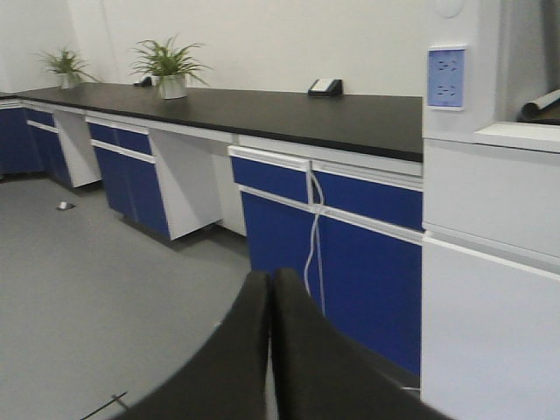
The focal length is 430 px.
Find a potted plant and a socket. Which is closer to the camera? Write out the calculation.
Potted plant: at (168, 63), depth ≈ 233.8 cm
Socket: at (446, 61), depth ≈ 76.8 cm
Depths: 76.8 < 233.8
Answer: socket
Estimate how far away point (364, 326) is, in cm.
138.6
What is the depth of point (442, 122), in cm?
82.3
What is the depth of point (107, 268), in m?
2.24
